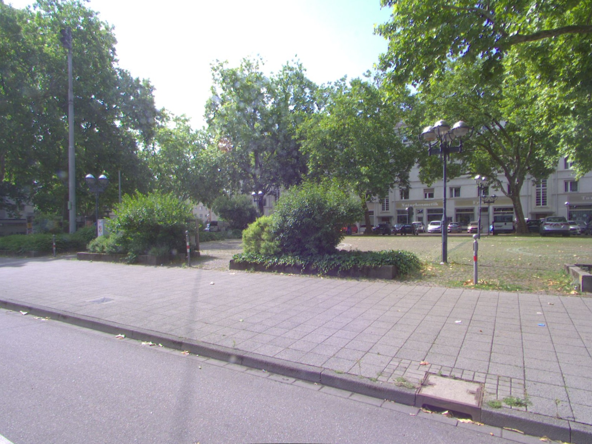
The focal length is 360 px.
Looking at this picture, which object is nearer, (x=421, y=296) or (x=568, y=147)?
(x=421, y=296)

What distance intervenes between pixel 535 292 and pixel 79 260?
14.8m

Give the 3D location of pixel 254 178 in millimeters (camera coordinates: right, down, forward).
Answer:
(-6060, -5949, 51855)

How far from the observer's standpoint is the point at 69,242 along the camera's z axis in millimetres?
17807

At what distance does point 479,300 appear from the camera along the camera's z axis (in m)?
6.35

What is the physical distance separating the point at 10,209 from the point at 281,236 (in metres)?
87.3

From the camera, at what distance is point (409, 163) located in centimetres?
4251

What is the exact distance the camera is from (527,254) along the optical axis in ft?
43.2

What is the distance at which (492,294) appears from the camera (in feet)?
22.2

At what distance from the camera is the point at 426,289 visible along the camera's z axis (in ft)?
24.1

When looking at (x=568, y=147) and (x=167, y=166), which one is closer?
(x=568, y=147)

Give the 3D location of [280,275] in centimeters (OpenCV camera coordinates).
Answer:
(-40, 131, 927)

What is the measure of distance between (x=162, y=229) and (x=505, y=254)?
40.3ft

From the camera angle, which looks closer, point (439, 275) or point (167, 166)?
point (439, 275)

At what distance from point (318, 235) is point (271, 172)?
3651 cm

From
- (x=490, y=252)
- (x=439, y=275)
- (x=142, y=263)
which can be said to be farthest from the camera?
(x=490, y=252)

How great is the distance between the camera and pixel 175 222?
12.8 meters

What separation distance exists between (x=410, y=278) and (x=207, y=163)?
41.1 metres

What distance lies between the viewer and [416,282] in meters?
7.96

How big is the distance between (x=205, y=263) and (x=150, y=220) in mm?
2620

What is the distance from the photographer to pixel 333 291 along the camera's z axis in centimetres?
736

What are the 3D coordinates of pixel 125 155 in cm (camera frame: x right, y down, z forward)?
(-1688, -638, 3570)

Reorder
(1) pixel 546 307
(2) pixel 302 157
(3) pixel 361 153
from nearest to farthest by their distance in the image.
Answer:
1. (1) pixel 546 307
2. (3) pixel 361 153
3. (2) pixel 302 157
